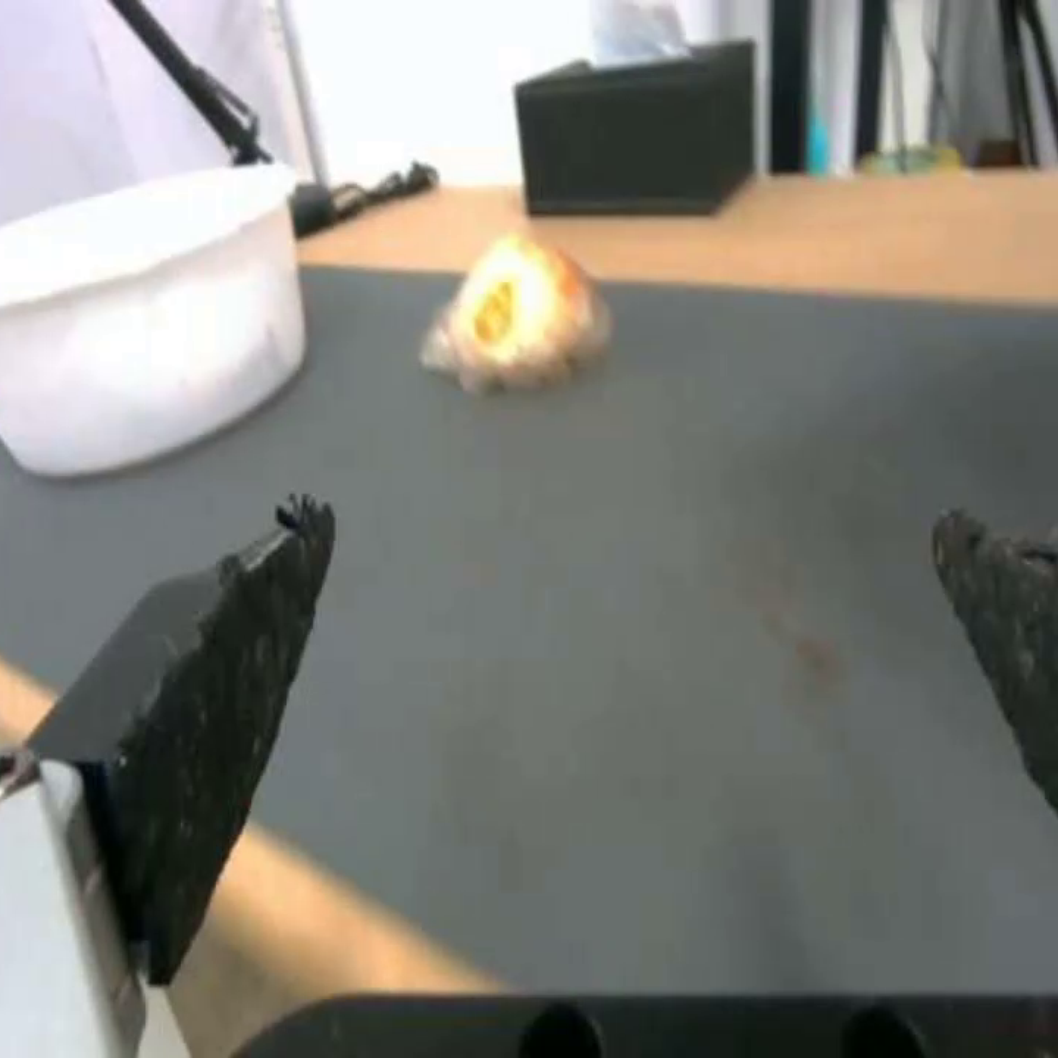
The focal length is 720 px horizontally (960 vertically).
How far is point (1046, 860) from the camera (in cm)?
18.4
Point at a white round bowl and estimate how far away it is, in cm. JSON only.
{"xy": [121, 315], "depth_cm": 38.4}
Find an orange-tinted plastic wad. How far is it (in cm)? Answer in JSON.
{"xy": [517, 315], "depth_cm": 41.1}
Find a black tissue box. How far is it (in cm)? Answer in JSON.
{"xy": [637, 109], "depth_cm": 63.4}
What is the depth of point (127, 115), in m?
1.084
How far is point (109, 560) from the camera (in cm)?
37.1
